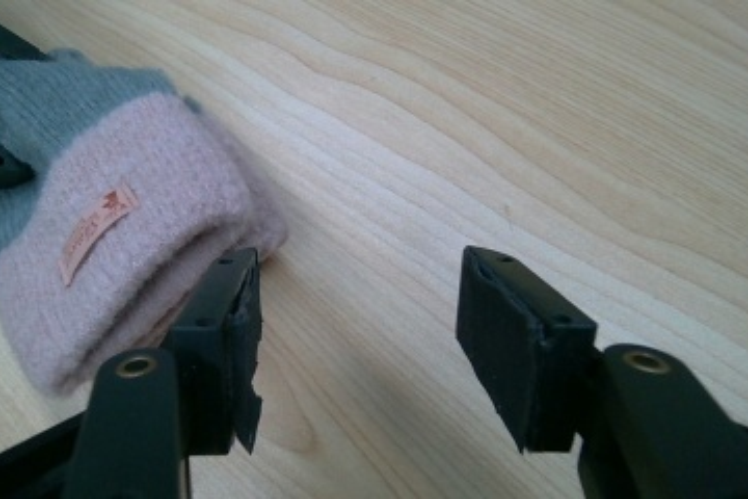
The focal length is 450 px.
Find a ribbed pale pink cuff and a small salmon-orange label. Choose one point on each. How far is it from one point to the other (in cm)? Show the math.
Ribbed pale pink cuff: at (206, 213), depth ≈ 12.8 cm
Small salmon-orange label: at (119, 202), depth ≈ 13.0 cm
Difference across the image ≈ 2.6 cm
Depth difference = 13.0 - 12.8 = 0.2 cm
Total distance = √(difference across the image² + depth difference²) = √(2.6² + 0.2²) = 2.6 cm
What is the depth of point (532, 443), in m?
0.073
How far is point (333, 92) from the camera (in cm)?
18.4
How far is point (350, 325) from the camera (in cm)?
14.6
